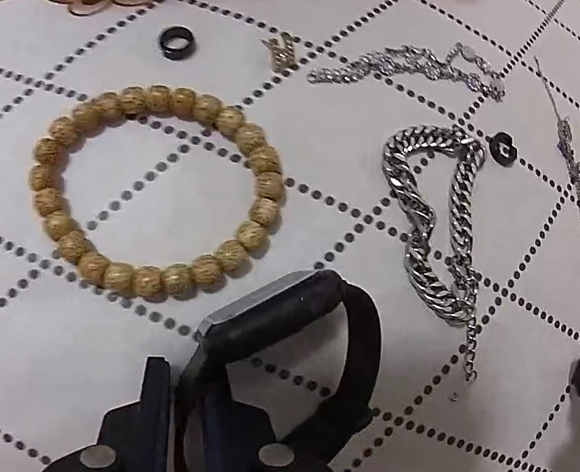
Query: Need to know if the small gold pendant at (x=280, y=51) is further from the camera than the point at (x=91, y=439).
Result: yes
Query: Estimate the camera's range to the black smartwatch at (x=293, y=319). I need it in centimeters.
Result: Around 11.1 cm.
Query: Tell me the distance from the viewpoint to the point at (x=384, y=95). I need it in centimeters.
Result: About 16.3 cm from the camera.
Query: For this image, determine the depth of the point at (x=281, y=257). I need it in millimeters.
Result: Close to 140 mm.
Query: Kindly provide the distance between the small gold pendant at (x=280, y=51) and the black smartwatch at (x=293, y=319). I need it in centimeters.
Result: ~10.1 cm
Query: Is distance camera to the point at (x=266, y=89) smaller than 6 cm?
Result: no
